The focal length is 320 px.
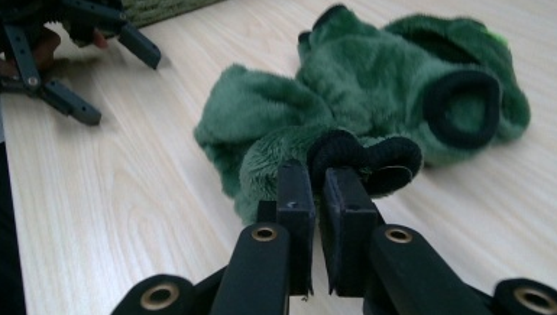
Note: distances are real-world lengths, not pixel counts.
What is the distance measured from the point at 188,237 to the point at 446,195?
0.163 metres

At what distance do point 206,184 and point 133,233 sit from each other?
0.055m

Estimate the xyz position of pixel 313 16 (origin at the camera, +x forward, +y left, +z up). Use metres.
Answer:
(0.349, -0.039, 0.157)

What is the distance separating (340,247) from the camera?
7.4 centimetres

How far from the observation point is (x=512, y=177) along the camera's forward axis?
201 mm

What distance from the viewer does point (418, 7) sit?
1.128ft

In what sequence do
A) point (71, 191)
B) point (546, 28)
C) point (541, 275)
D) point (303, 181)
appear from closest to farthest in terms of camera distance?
point (303, 181) < point (541, 275) < point (71, 191) < point (546, 28)

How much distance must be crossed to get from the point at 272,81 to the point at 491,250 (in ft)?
0.513

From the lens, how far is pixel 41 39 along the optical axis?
284 millimetres

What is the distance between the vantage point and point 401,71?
0.673ft

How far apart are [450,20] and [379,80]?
3.45 inches

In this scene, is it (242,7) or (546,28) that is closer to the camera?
(546,28)

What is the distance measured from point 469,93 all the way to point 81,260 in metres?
0.249

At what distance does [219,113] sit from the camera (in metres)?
0.182

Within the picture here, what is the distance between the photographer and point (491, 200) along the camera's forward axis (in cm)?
19.2

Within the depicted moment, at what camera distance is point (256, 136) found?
178 millimetres

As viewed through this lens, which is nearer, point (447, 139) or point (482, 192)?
point (447, 139)

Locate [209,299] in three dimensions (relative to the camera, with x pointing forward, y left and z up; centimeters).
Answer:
(6.0, 1.3, -2.8)

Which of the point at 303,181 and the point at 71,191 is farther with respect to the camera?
the point at 71,191

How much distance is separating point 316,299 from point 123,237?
12.4cm

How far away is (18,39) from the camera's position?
9.23 inches

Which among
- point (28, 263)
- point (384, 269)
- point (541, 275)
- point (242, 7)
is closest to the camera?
point (384, 269)

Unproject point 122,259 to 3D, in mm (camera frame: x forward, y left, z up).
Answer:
(189, 94, -61)
